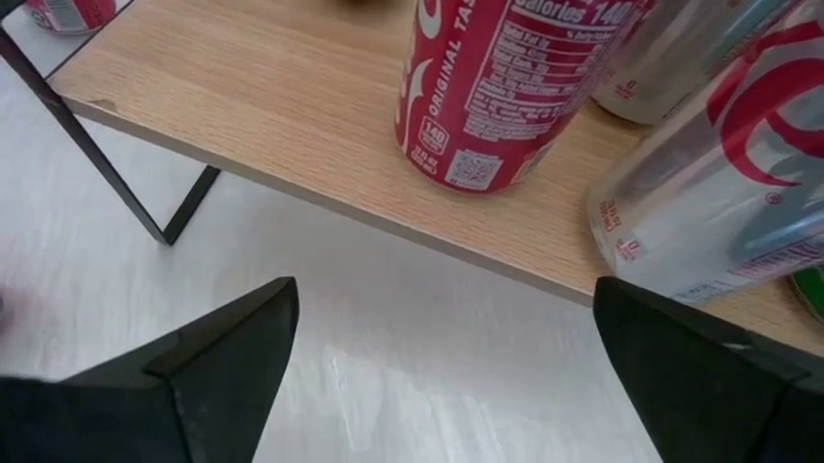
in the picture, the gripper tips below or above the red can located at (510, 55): below
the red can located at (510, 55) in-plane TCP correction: 2 centimeters to the right; 6 centimeters up
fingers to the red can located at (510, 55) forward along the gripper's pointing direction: 3 centimeters
